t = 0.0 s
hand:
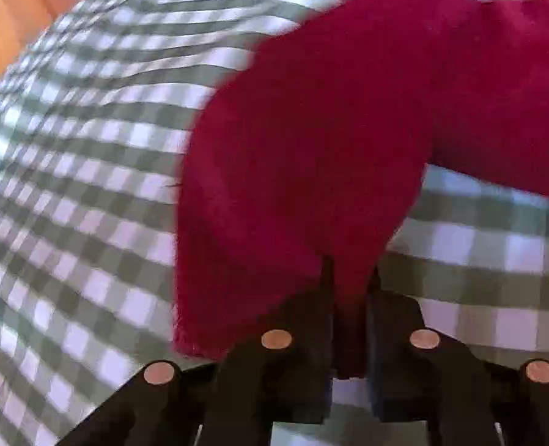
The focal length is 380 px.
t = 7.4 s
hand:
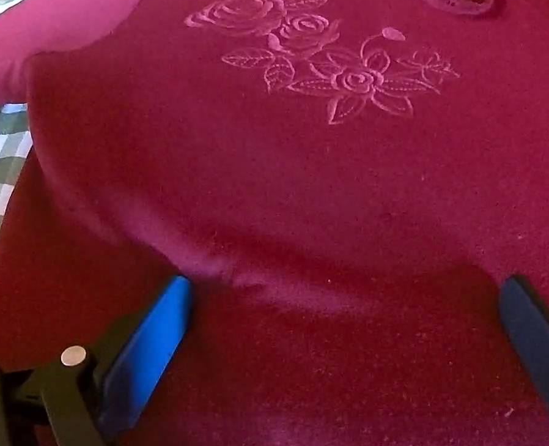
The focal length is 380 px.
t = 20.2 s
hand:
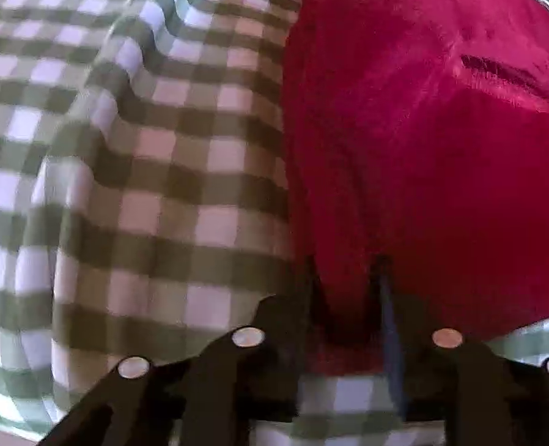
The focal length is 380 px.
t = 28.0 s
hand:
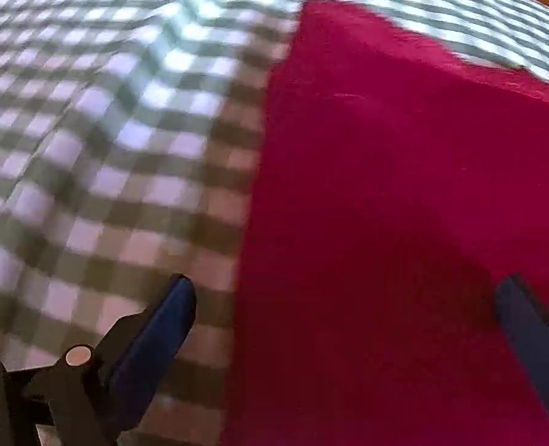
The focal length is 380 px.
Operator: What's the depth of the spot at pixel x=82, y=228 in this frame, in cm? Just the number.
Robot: 14.5
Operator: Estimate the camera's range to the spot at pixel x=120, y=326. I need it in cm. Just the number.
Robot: 9.0
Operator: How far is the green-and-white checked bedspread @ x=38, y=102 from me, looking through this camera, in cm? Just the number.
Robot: 18.5
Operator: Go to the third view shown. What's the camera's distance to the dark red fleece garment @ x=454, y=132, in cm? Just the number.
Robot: 15.5
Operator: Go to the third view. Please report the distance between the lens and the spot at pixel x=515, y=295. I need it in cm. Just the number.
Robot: 12.9
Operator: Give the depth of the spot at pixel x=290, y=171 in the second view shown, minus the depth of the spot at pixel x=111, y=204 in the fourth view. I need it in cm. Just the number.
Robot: -2.1
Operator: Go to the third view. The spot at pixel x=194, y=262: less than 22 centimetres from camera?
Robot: Yes
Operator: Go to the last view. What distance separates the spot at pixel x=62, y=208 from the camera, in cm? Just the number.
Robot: 14.2
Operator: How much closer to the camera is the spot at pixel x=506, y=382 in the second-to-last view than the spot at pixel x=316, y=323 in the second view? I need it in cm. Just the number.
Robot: 4.1
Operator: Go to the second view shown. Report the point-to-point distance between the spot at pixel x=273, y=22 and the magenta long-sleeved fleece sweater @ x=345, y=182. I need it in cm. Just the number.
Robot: 10.2
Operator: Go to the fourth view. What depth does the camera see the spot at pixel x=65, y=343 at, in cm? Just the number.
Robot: 11.8
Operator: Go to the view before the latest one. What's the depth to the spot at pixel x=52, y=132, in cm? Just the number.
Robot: 13.0
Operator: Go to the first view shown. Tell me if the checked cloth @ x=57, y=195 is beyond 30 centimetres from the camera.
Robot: No
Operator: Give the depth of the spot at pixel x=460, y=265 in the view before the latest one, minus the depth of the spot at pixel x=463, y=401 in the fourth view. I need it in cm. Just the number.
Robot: 3.8
